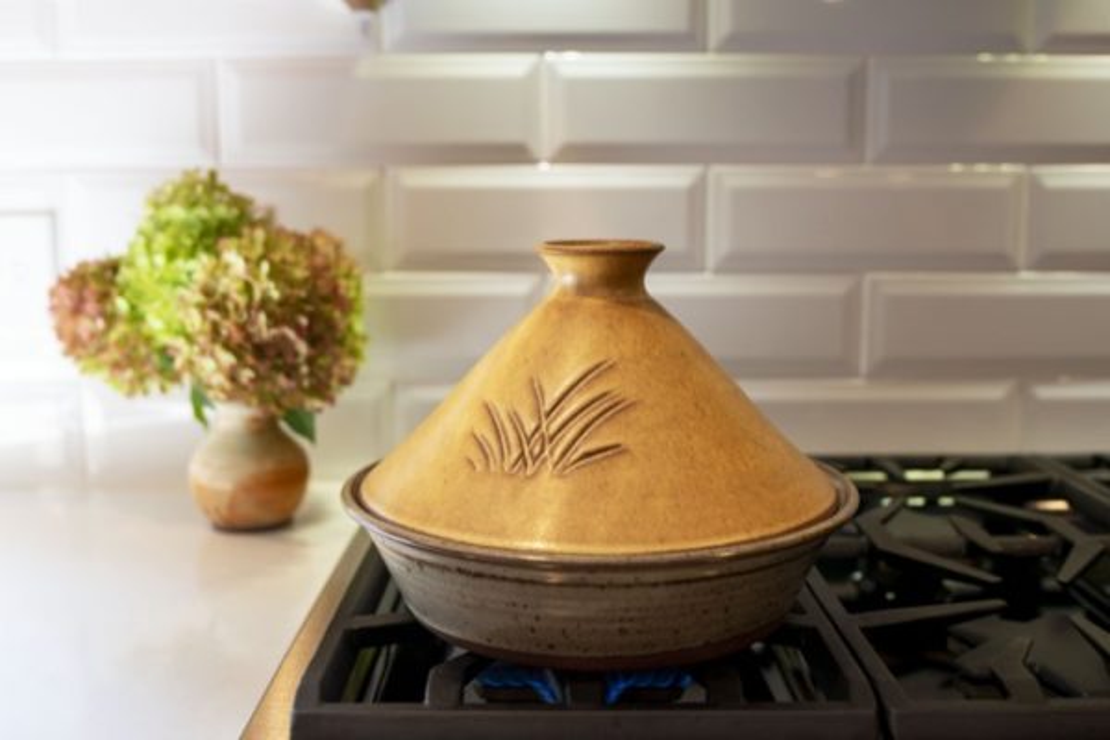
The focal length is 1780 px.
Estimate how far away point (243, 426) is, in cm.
145.0
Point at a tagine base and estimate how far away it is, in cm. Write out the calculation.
Pixel: (615, 659)
Opposite edges: (433, 633), (781, 622)
Apparent size = √((781 - 433)² + (633 - 622)²) = 348 px
Actual size ≈ 19.7 cm
Depth = focal length · actual size / apparent size = 1780 · 19.7 / 348 = 100.8 cm
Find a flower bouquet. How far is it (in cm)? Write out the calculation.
Pixel: (224, 335)
Opposite edges: (150, 198), (302, 494)
Apparent size = √((302 - 150)² + (494 - 198)²) = 333 px
Actual size ≈ 26.7 cm
Depth = focal length · actual size / apparent size = 1780 · 26.7 / 333 = 142.7 cm
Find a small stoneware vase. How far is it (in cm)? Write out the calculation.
Pixel: (248, 470)
Opposite edges: (232, 406), (261, 528)
Apparent size = √((261 - 232)² + (528 - 406)²) = 125 px
Actual size ≈ 10.3 cm
Depth = focal length · actual size / apparent size = 1780 · 10.3 / 125 = 146.7 cm
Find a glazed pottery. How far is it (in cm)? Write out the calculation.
Pixel: (600, 489)
Opposite edges: (356, 478), (855, 500)
Apparent size = √((855 - 356)² + (500 - 478)²) = 499 px
Actual size ≈ 28.8 cm
Depth = focal length · actual size / apparent size = 1780 · 28.8 / 499 = 102.7 cm
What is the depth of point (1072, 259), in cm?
160.1
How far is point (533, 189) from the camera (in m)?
1.561
